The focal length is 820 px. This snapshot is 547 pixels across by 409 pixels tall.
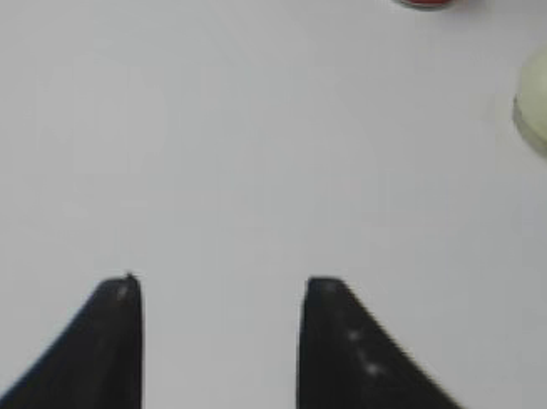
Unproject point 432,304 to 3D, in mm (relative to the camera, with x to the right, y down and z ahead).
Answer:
(69, 43, 378)

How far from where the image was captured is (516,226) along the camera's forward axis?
404 mm

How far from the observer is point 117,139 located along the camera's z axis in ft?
1.432

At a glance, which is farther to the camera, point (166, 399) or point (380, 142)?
point (380, 142)

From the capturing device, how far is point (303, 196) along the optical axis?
41.3 centimetres

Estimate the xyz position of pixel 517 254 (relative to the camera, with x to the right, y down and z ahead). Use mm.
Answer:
(111, 22, 394)

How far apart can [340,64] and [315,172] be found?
0.085 m

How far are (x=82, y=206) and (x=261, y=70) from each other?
13.3 centimetres

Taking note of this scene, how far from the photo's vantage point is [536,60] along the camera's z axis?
0.422 m

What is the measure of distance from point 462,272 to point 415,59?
0.144 m

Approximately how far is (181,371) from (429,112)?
0.195m

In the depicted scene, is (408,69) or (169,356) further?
(408,69)

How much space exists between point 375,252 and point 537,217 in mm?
81

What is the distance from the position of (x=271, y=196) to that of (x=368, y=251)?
55 millimetres

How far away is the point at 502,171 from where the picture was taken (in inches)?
16.71

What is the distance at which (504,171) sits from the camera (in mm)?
424

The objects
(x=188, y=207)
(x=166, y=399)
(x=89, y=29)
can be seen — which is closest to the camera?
(x=166, y=399)

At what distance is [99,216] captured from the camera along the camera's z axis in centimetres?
40.6

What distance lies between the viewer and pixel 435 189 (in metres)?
0.417

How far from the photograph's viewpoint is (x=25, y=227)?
0.401 meters

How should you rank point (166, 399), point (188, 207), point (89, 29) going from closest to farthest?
1. point (166, 399)
2. point (188, 207)
3. point (89, 29)

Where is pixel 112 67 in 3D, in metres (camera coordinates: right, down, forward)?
(-0.094, -0.080, 0.471)

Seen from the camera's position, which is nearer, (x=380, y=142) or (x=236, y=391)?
(x=236, y=391)
